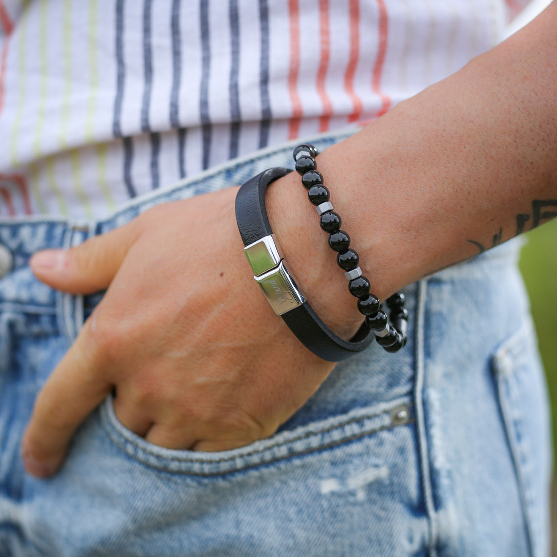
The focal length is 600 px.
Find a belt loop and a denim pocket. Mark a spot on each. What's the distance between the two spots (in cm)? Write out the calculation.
Belt loop: at (73, 301), depth ~ 21.7 cm
Denim pocket: at (261, 447), depth ~ 19.8 cm
Gap in the image plane ~ 8.4 cm
Depth gap = 21.7 - 19.8 = 1.9 cm
Total distance = sqrt(gap in the image plane**2 + depth gap**2) = sqrt(8.4**2 + 1.9**2) = 8.6 cm
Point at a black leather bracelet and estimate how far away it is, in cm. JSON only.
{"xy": [280, 276], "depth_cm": 17.4}
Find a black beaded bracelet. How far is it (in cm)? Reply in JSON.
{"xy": [352, 260], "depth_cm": 17.5}
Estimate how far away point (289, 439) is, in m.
0.199
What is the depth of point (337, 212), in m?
0.180
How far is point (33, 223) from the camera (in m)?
0.227
